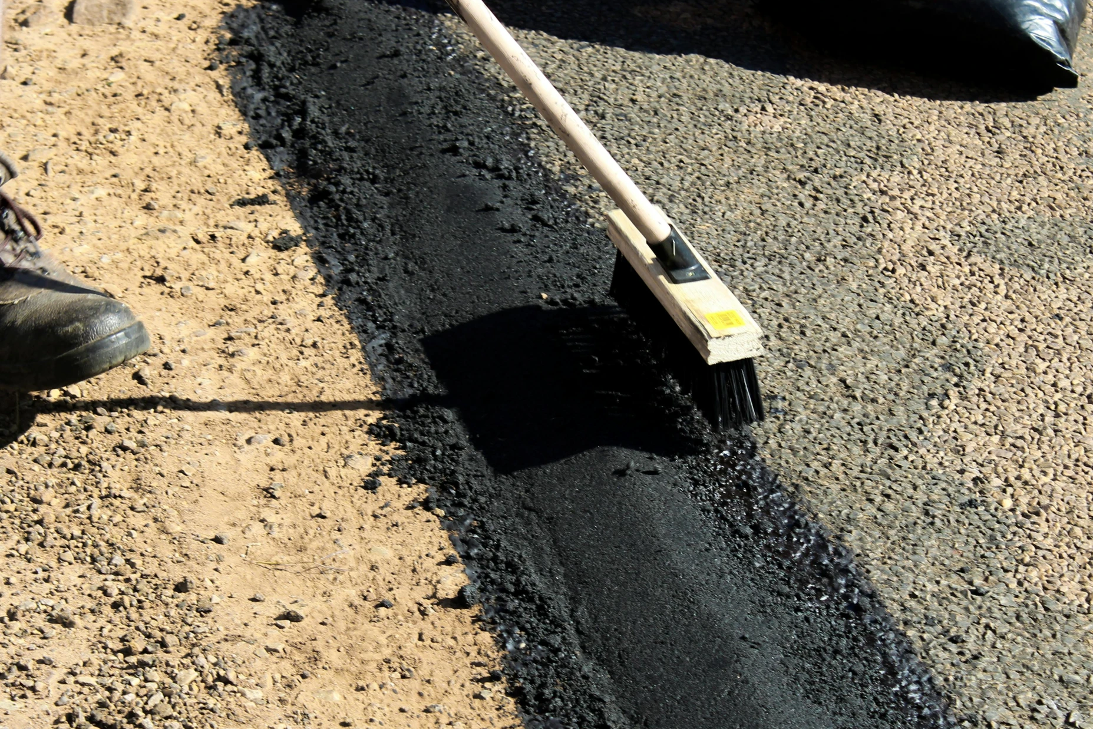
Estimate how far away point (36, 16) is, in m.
3.240
